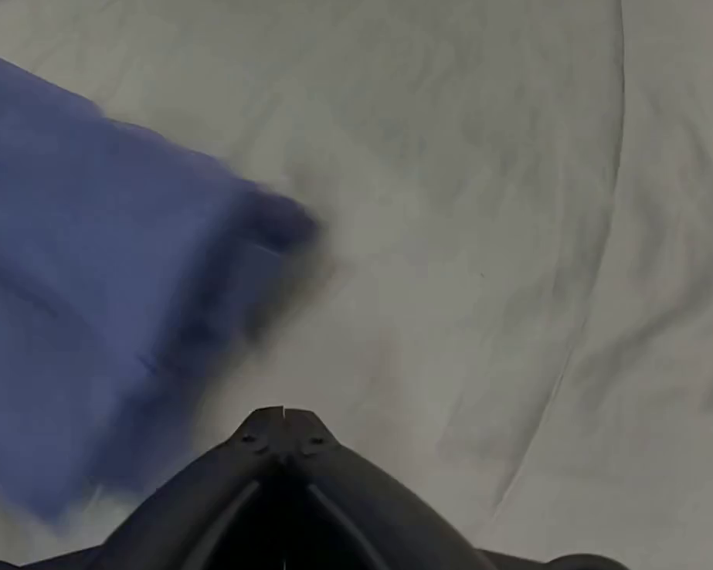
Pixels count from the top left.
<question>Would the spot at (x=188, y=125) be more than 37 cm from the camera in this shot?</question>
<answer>no</answer>
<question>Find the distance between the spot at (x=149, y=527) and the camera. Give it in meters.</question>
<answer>0.061 m</answer>
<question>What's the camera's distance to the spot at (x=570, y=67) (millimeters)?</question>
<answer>273 mm</answer>
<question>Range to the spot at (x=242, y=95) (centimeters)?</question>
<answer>25.9 cm</answer>
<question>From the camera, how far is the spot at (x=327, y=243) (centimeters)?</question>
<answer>20.6 cm</answer>
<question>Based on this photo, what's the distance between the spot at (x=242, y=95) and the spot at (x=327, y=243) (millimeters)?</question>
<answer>130 mm</answer>
